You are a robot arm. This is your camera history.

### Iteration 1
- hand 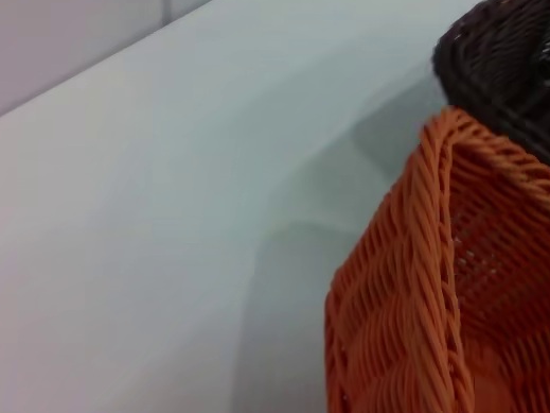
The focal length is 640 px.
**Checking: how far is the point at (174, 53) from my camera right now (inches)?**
19.8

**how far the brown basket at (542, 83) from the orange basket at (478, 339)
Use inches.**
10.2

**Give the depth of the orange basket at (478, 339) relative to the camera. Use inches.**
15.7


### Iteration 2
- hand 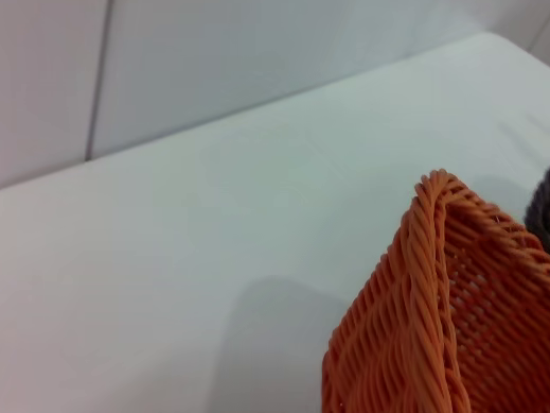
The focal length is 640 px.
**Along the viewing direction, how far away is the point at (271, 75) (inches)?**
20.6

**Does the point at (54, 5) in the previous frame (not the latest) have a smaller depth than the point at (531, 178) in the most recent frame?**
Yes.

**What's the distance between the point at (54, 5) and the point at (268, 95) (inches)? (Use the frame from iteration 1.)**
6.4

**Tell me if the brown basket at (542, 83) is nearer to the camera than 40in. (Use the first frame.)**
Yes.

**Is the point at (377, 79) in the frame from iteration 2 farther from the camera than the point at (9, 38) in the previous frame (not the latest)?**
Yes.

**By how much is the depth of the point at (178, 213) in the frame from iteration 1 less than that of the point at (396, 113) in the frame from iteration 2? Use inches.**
8.5

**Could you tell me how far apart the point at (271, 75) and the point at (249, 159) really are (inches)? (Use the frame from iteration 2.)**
2.9

